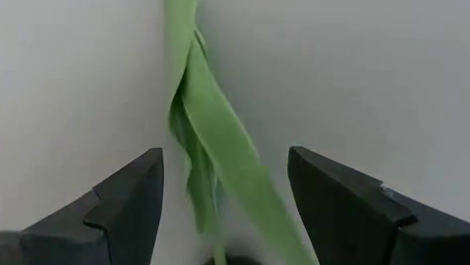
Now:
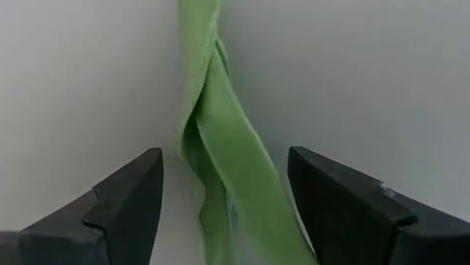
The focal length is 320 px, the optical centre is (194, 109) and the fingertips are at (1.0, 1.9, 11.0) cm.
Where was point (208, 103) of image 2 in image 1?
[191, 84]
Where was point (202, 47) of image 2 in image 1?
[183, 37]
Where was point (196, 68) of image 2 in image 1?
[178, 55]
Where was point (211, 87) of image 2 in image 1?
[192, 70]
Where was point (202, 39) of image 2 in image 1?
[183, 32]
